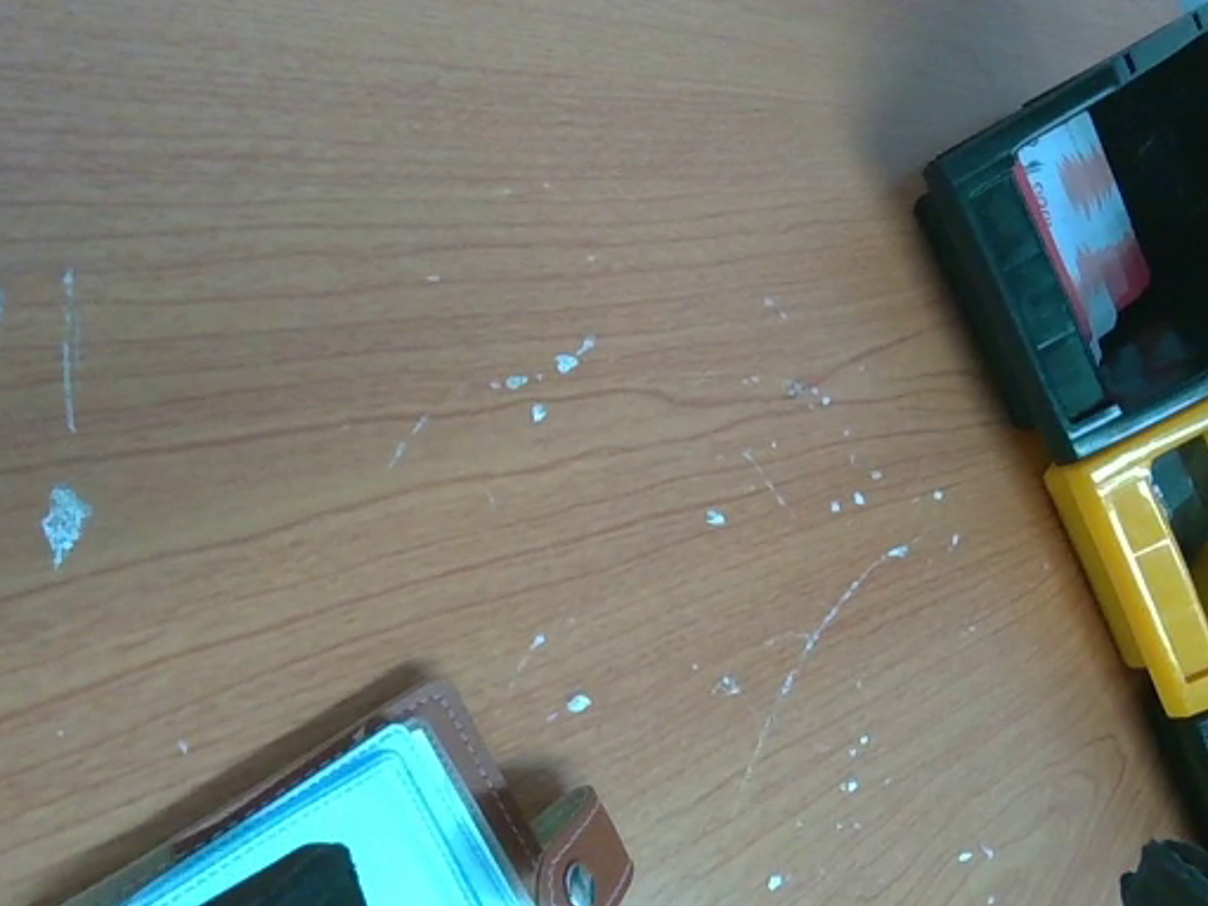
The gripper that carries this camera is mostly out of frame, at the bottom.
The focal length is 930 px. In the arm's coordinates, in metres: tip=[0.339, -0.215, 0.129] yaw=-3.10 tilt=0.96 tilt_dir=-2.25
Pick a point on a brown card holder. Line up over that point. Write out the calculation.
Brown card holder: at (575, 838)
Spot straight below the gripper: (355, 850)
Offset right in the picture ≈ 0.042 m
Offset up in the picture ≈ 0.001 m
Picture right, in the arm's axes = (cos(yaw), sin(yaw)) = (cos(-3.10), sin(-3.10)) = (-0.999, -0.042)
Picture up, in the arm's axes = (-sin(yaw), cos(yaw)) = (0.042, -0.999)
Move = offset right * picture right + offset up * picture up = 0.042 * (-0.999, -0.042) + 0.001 * (0.042, -0.999) = (-0.042, -0.003) m
New position = tip + move = (0.339, -0.215) + (-0.042, -0.003) = (0.297, -0.218) m
Length of the move = sqrt((-0.042)^2 + (-0.003)^2) = 0.042 m
Lined up before the move (within 0.02 m)? 0.042 >= 0.02, so no
